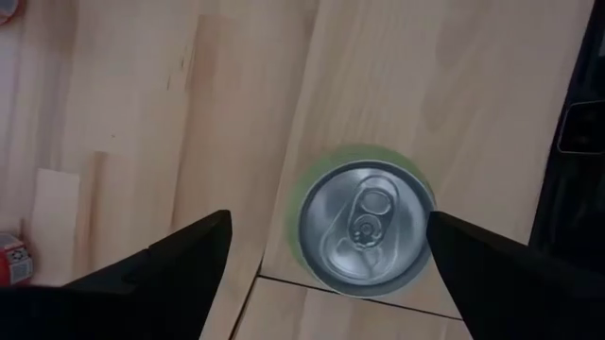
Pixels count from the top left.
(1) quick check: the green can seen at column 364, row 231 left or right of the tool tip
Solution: right
